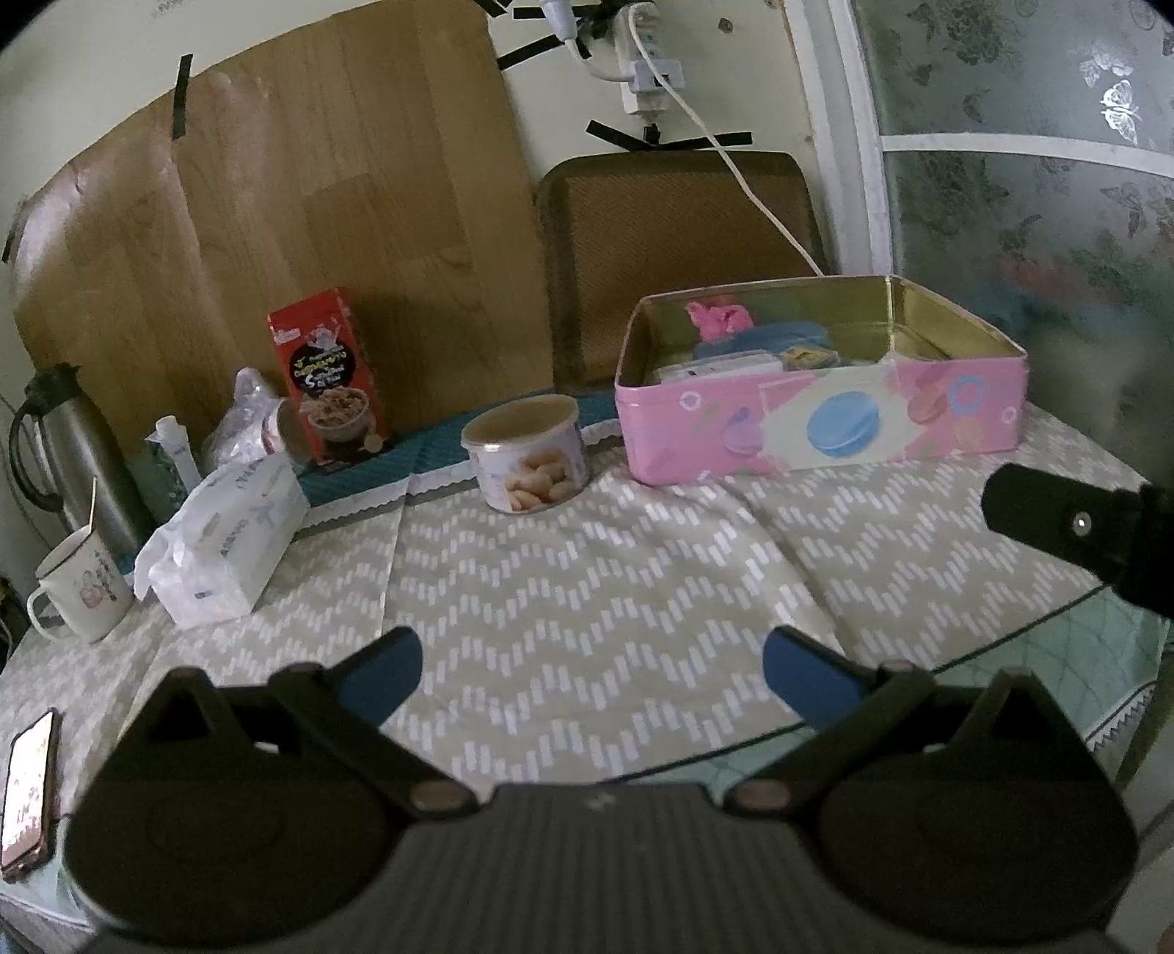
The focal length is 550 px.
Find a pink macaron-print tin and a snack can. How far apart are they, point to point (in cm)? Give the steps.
Pink macaron-print tin: pixel (822, 426), depth ~ 31.1 cm
Snack can: pixel (525, 452), depth ~ 33.7 cm
Difference in the image plane ~ 18.2 cm
Depth difference = 33.7 - 31.1 = 2.6 cm
Distance = sqrt(difference in the image plane**2 + depth difference**2) = sqrt(18.2**2 + 2.6**2) = 18.4 cm
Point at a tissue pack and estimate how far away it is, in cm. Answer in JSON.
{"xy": [228, 544], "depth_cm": 31.1}
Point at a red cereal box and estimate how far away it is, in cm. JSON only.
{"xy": [331, 382], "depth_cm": 48.4}
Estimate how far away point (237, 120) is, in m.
0.400
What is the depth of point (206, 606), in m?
0.302
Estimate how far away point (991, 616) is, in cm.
20.5
